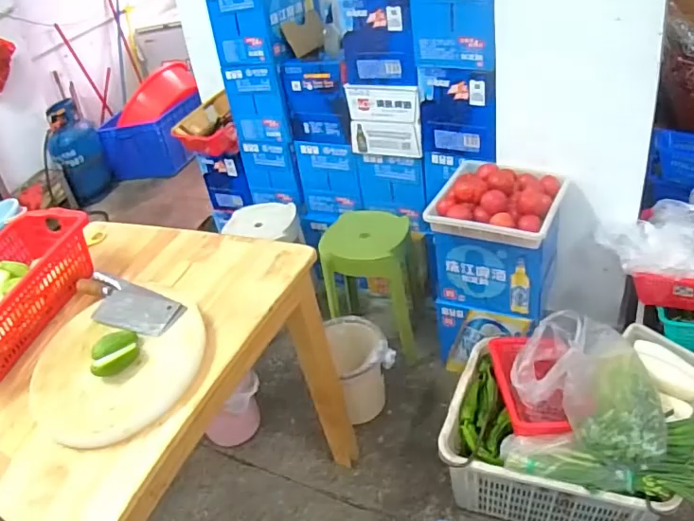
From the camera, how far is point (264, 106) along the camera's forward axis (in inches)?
64.15

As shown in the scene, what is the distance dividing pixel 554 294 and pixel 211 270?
1.016 m

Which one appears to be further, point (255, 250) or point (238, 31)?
point (238, 31)

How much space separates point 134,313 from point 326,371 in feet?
1.528

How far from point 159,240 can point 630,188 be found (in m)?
1.109

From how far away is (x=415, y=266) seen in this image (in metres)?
1.714

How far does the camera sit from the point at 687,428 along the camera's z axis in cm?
108.5

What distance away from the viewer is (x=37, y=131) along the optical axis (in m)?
2.112

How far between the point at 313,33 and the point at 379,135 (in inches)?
13.90

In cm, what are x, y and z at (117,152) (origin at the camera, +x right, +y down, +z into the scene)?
(-98.5, -49.8, 235.7)

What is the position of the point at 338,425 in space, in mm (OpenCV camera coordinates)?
(-25, 397, 1374)

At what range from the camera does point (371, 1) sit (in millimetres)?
1341

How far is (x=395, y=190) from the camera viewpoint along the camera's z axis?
5.433 ft

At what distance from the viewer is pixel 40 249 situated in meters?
1.180

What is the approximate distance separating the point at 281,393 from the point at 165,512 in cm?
48.4

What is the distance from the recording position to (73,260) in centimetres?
107.4

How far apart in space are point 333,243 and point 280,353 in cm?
41.3

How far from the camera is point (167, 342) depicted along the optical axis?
0.923 metres

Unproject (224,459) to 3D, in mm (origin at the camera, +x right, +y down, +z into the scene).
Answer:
(-342, 518, 1482)
